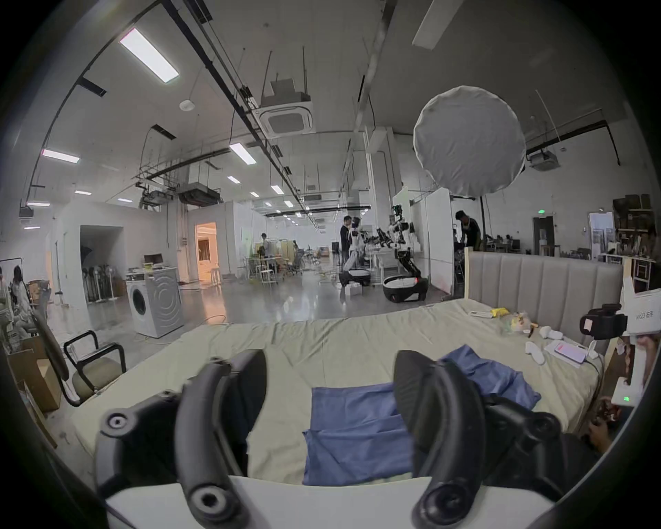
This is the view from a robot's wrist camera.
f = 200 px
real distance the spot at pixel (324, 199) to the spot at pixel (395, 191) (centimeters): 327.7
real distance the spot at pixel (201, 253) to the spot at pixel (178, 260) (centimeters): 101.9
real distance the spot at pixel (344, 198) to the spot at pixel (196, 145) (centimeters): 627.5
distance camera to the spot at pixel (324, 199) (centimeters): 817.9
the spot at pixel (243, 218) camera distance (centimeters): 730.1
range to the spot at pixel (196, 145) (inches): 197.9
